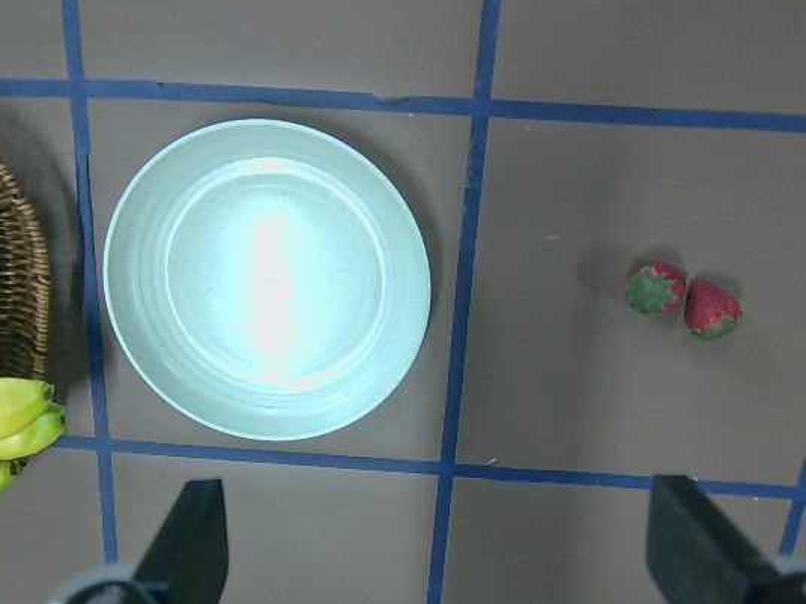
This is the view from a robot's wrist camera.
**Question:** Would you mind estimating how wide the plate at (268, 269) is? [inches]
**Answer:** 7.6 inches

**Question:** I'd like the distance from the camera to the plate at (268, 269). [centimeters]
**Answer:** 43.4 centimeters

